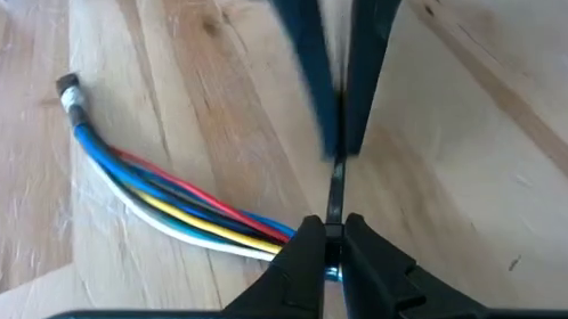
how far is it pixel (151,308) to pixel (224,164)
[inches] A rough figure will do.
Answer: about 2in
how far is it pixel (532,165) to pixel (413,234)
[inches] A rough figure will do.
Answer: about 2in
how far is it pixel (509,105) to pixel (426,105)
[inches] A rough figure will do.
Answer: about 1in
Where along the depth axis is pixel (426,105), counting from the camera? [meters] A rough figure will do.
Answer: about 0.14m
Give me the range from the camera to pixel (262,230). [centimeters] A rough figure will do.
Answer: about 12cm
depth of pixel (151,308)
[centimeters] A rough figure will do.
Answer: about 12cm
